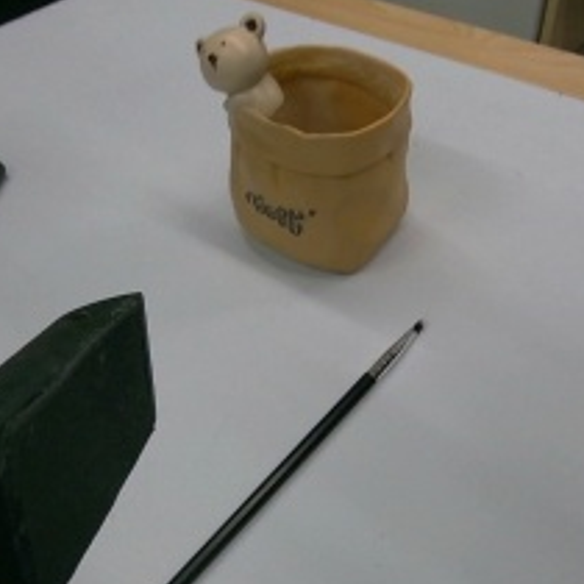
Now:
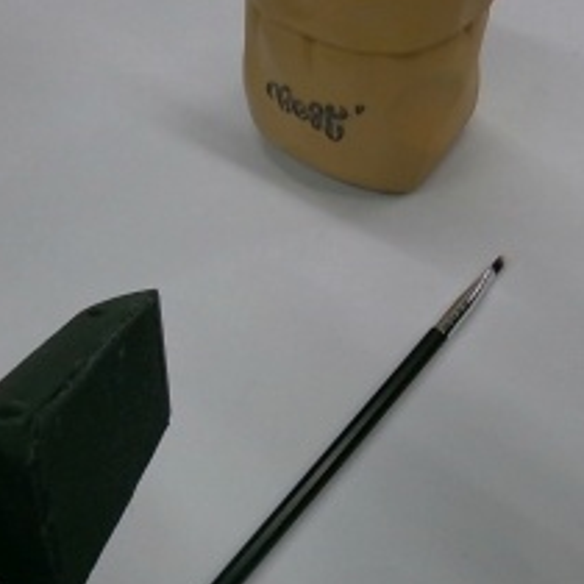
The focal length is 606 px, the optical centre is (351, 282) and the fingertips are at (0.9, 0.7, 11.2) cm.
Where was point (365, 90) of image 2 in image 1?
[315, 200]
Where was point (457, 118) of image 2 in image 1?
[388, 218]
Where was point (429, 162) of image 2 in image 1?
[368, 250]
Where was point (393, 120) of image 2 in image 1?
[337, 221]
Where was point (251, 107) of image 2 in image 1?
[235, 209]
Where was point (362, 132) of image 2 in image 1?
[315, 229]
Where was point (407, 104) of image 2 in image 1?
[347, 209]
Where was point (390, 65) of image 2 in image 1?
[332, 183]
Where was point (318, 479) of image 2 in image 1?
[272, 485]
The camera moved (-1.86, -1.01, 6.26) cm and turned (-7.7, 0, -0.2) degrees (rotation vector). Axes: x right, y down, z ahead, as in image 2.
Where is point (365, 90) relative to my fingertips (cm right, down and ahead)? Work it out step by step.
Match in image 1: (315, 200)
Lens distortion: small
Corrected for the turn = (315, 200) rotated by (7.7, 0, 0.2) degrees = (314, 115)
Disparity in x = 314 - 365 = -51 px
Pixels from centre = 314 - 351 = -37 px
Depth = (focal length · move right - pixels from centre · move ahead) / disparity = (606 · (-1.86) - (-37) · 6.26) / (-51) = (-1127.16 - (-231.62)) / (-51) = -895.54 / (-51) = 17.6 cm
Right of the camera = (x - centre x) · depth / focal length = (365 - 351) · 17.6 / 606 = 0.4 cm
Down from the camera = (y - centre y) · depth / focal length = (90 - 282) · 17.6 / 606 = -5.6 cm
Offset = (right, down, depth) - fingertips = (0.4, -5.6, 17.6) - (0.9, 0.7, 11.2) = (-0.5, -6.3, 6.4) cm
Between the fingers? no
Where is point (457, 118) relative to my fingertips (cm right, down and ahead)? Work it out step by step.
Match in image 1: (388, 218)
Lens distortion: small
Corrected for the turn = (388, 218) rotated by (7.7, 0, 0.2) degrees = (389, 134)
Disparity in x = 389 - 457 = -68 px
Pixels from centre = 389 - 351 = 38 px
Depth = (focal length · move right - pixels from centre · move ahead) / disparity = (606 · (-1.86) - 38 · 6.26) / (-68) = (-1127.16 - 237.88) / (-68) = -1365.04 / (-68) = 20.1 cm
Right of the camera = (x - centre x) · depth / focal length = (457 - 351) · 20.1 / 606 = 3.5 cm
Down from the camera = (y - centre y) · depth / focal length = (118 - 282) · 20.1 / 606 = -5.4 cm
Offset = (right, down, depth) - fingertips = (3.5, -5.4, 20.1) - (0.9, 0.7, 11.2) = (2.6, -6.1, 8.9) cm
Between the fingers? no
